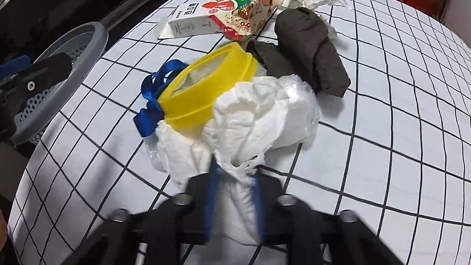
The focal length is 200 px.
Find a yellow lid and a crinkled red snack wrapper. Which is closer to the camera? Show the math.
Yellow lid: pixel (187, 108), depth ≈ 11.4 cm
Crinkled red snack wrapper: pixel (244, 22), depth ≈ 18.0 cm
Comparison: 11.4 < 18.0
Closer: yellow lid
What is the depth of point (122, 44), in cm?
24.6
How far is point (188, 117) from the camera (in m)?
0.115
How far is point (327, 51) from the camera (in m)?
0.137
